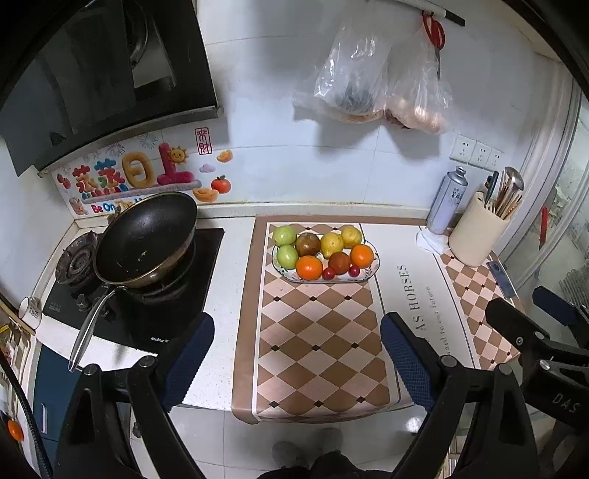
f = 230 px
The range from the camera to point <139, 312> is 461 millimeters.
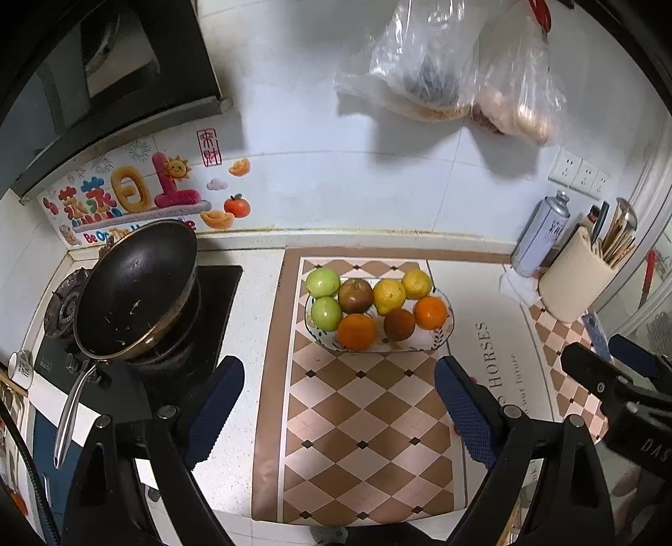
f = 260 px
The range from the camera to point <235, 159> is 430 millimeters.
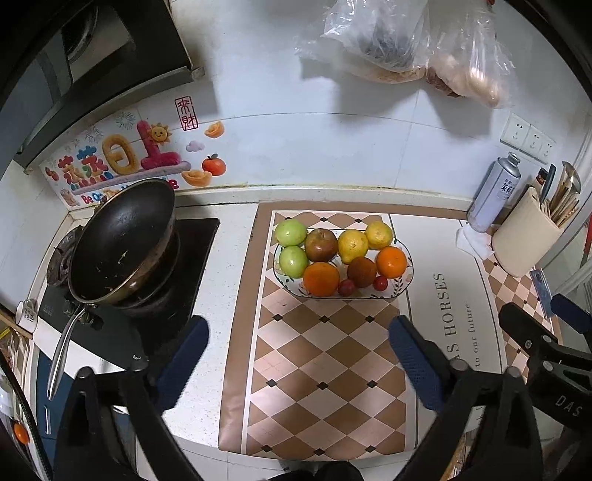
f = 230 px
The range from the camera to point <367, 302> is 409 millimeters.
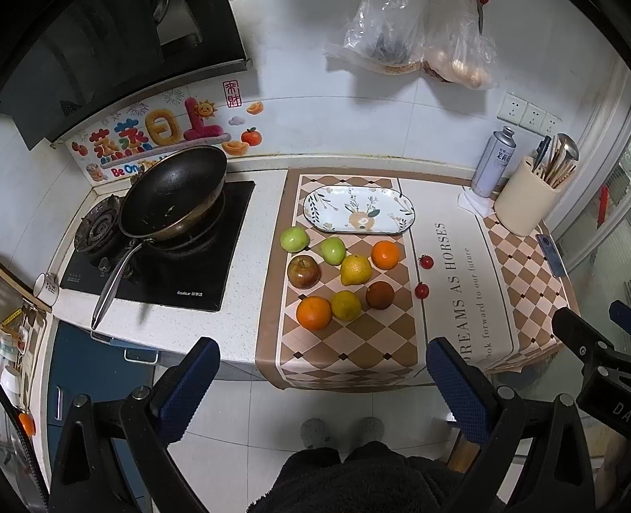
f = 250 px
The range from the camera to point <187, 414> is 73 millimeters.
